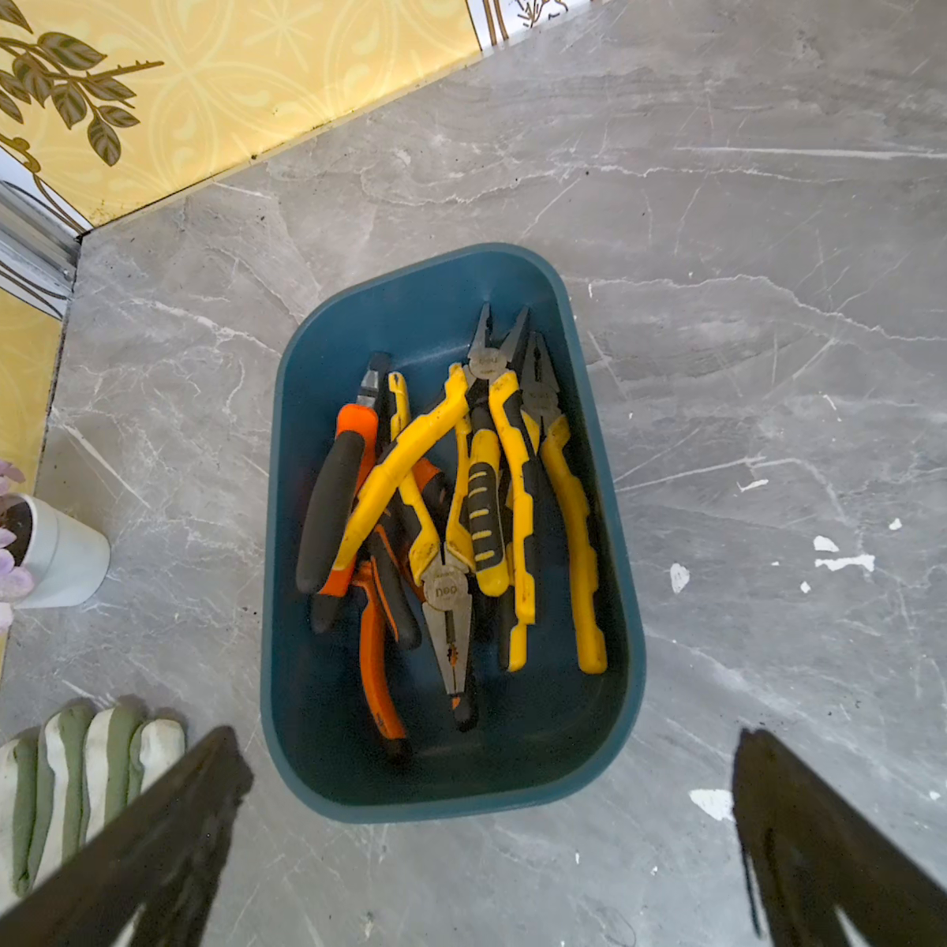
### how far do the fingers have to go forward to get to the white-and-green glove at (78,787)
12.9cm.

### how far do the fingers have to go forward to get to the teal storage box at (458,806)
5.5cm.

### Give the up/down error between the gripper's forward axis and the teal storage box at (458,806), measured in the wrist camera view.
10.4cm down.

### hmm, the white-and-green glove at (78,787)... left of my hand or right?
Left.

### How far is the teal storage box at (458,806) displaced sideways from the gripper fingers?
0.7cm left.

### Up or down, and how much, to bring the fingers in line with the white-and-green glove at (78,787) in the wrist camera picture?
20.8cm down.

